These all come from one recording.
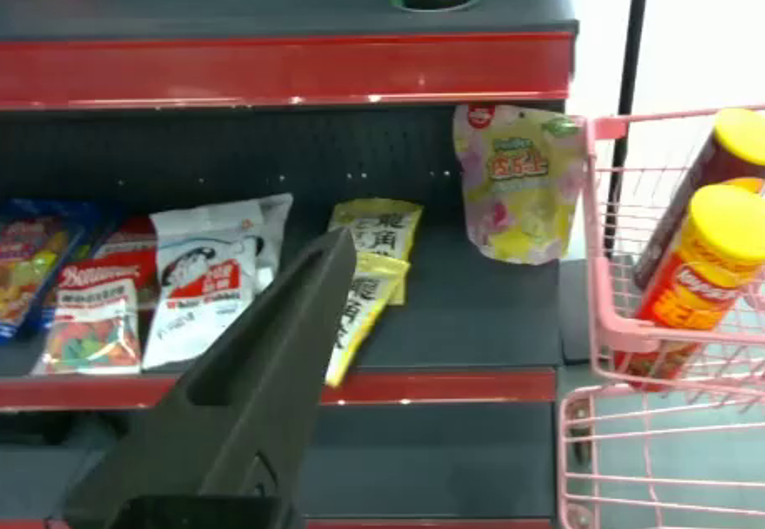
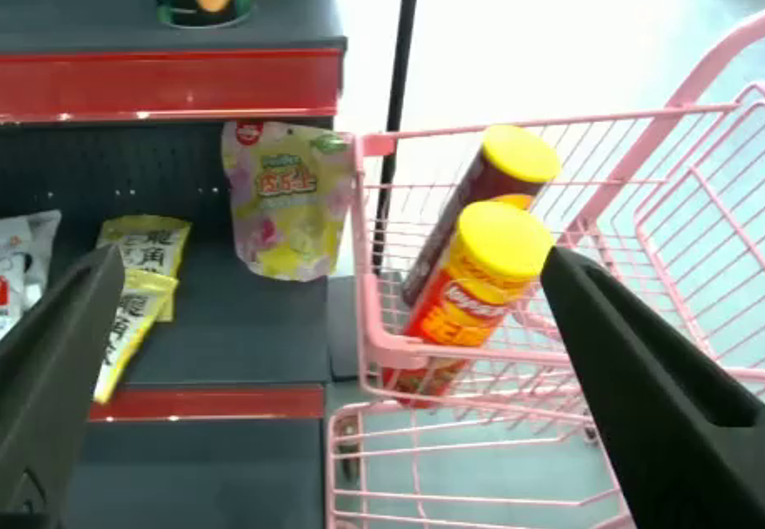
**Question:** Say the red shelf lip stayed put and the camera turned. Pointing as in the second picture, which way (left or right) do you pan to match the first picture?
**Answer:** left

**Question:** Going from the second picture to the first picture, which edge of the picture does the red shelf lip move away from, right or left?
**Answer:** left

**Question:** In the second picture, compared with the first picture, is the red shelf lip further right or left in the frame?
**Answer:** left

